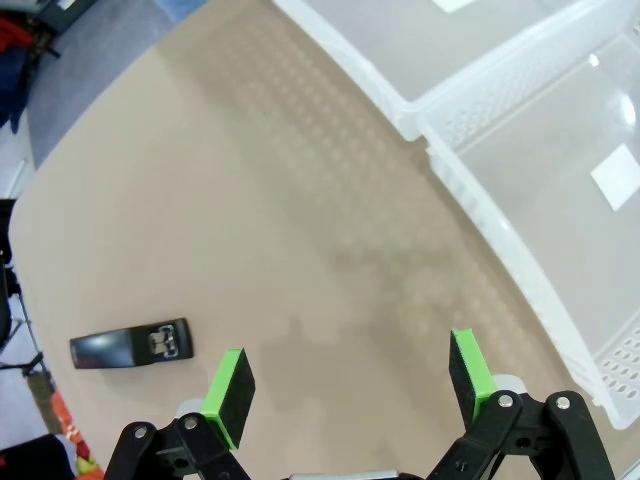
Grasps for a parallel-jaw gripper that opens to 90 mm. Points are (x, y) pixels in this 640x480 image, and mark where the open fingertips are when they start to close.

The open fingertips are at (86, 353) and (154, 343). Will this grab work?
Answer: No

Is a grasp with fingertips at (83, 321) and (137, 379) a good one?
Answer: Yes

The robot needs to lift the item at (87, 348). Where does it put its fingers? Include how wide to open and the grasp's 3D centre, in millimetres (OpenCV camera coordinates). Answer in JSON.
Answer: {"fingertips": [[110, 318], [122, 377]], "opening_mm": 50, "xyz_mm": [-167, 83, 258]}

